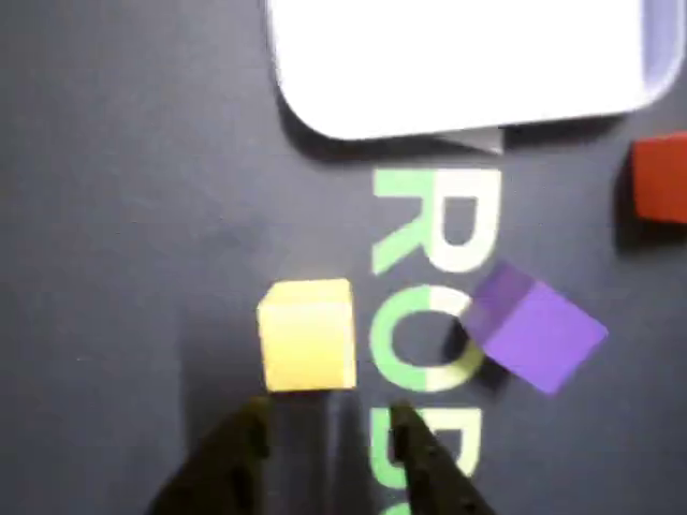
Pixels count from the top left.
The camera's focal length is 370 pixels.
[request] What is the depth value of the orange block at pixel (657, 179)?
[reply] Depth: 128mm.
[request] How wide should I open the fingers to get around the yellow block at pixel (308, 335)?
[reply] 29mm or so.
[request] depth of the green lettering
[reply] It's 141mm away.
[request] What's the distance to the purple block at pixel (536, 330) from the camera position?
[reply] 117mm, roughly.
